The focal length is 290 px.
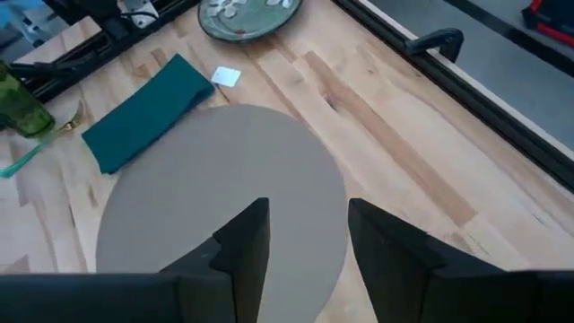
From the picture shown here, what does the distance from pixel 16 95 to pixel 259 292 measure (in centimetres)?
64.9

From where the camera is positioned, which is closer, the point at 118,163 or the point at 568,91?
the point at 118,163

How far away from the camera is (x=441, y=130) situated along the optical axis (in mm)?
400

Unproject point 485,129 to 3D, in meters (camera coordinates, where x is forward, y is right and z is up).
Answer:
(0.386, 0.270, 0.045)

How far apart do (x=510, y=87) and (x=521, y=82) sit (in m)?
0.050

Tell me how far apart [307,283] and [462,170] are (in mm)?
245

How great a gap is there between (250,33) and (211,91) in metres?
0.131

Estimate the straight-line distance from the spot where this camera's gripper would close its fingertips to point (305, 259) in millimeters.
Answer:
283

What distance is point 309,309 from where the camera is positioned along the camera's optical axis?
1.140 feet

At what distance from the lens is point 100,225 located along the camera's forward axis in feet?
1.488

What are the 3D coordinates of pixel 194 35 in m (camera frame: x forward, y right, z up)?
(0.582, -0.182, 0.256)

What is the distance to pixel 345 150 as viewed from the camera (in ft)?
1.374

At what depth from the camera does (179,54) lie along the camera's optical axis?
0.569m

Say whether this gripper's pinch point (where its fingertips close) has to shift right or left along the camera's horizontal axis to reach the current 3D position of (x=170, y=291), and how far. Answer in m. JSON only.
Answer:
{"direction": "left", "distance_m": 0.024}

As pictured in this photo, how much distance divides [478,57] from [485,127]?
124.4 cm

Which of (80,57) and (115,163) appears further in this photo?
(80,57)

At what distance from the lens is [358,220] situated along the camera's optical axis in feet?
0.311

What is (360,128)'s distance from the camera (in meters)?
0.426

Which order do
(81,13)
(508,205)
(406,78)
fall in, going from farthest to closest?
(81,13), (406,78), (508,205)

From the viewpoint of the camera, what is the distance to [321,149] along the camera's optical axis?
0.426 meters

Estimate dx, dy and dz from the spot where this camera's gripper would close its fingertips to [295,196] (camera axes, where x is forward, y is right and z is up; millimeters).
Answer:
(297, 5, -28)

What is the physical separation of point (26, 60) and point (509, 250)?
38.32 inches

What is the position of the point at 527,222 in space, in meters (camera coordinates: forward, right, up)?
(0.335, 0.283, -0.069)

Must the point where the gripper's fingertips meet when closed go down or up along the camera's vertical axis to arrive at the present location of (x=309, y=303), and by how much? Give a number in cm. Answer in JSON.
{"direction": "down", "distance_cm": 15.2}

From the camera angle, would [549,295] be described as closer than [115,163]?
Yes

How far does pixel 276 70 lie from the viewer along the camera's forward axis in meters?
0.503

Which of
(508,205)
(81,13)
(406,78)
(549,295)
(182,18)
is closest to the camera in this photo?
(549,295)
